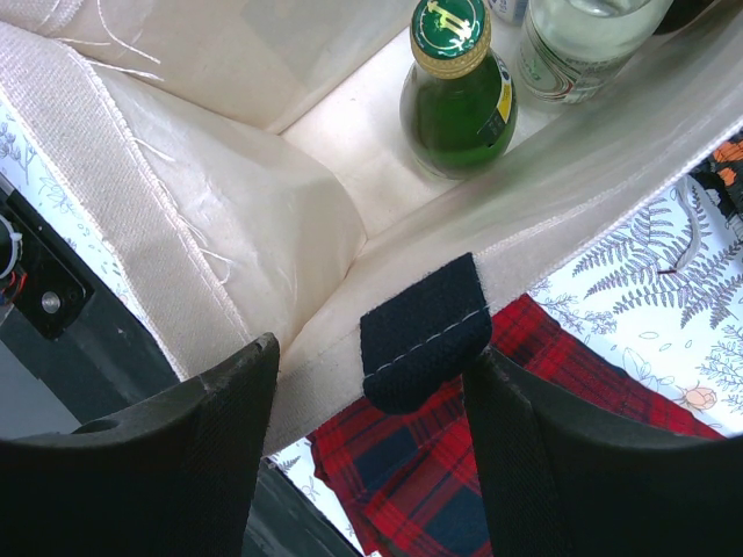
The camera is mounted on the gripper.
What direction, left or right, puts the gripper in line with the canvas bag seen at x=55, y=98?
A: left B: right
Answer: A
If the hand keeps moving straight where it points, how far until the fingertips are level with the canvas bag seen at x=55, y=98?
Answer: 2.8 cm
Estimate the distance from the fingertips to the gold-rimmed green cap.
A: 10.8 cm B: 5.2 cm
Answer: A
